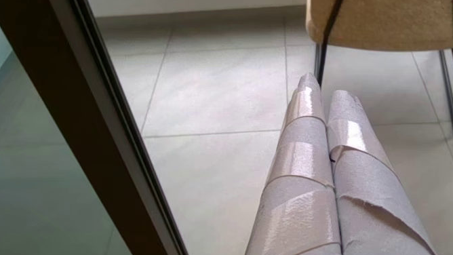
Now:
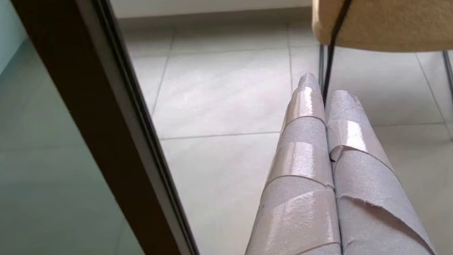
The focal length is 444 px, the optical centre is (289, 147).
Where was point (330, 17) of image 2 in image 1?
[322, 15]
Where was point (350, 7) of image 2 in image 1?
[342, 6]
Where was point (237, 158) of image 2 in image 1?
[230, 156]
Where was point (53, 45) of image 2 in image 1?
[30, 44]
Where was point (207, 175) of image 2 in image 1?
[200, 173]
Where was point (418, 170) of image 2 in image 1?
[411, 169]
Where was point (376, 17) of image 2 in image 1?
[367, 16]
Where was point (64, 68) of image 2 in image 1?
[42, 66]
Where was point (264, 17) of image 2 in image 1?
[261, 15]
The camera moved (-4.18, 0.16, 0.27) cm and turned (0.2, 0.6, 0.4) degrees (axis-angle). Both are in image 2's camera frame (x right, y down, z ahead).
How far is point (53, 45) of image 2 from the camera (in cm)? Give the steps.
In image 1: (30, 44)
Lens distortion: small
Corrected for the turn = (30, 44) rotated by (-0.2, -0.6, -0.4) degrees = (23, 47)
Shift in x = 23 - 53 = -30 px
Pixels from centre = 23 - 289 = -266 px
Depth = (focal length · move right - pixels from centre · move ahead) / shift = (444 · (-4.18) - (-266) · 0.27) / (-30) = (-1855.92 - (-71.82)) / (-30) = -1784.1 / (-30) = 59.5 cm
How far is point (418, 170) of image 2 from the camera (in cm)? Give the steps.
In image 1: (411, 169)
Lens distortion: small
Corrected for the turn = (411, 169) rotated by (-0.2, -0.6, -0.4) degrees = (406, 170)
Shift in x = 406 - 418 = -12 px
Pixels from centre = 406 - 289 = 117 px
Depth = (focal length · move right - pixels from centre · move ahead) / shift = (444 · (-4.18) - 117 · 0.27) / (-12) = (-1855.92 - 31.59) / (-12) = -1887.51 / (-12) = 157.3 cm
